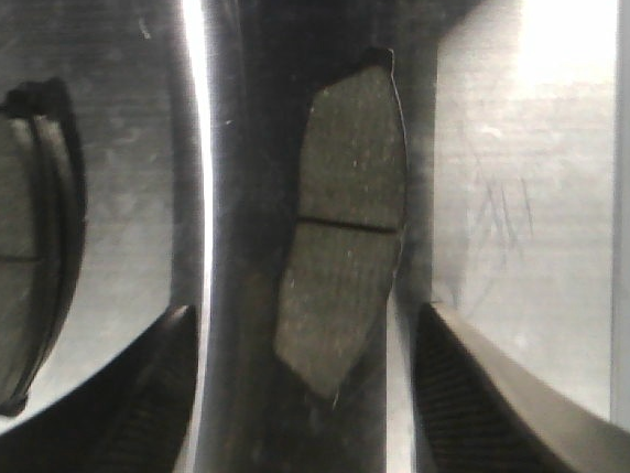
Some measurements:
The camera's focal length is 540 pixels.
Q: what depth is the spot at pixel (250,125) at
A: approx. 190 mm
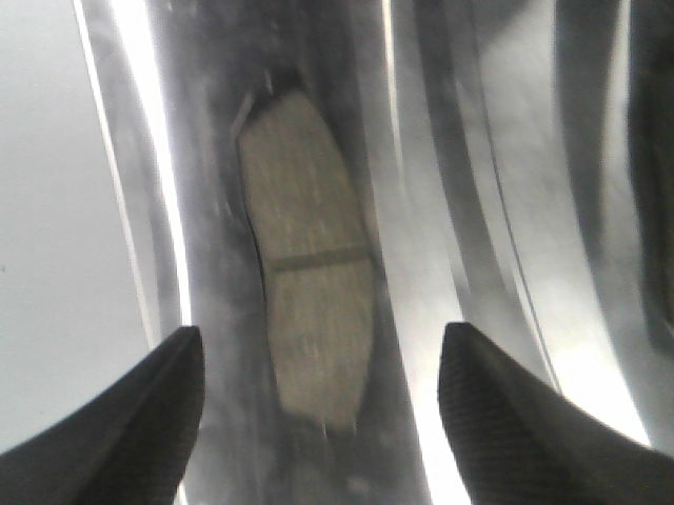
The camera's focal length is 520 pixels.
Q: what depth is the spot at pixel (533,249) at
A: approx. 175 mm
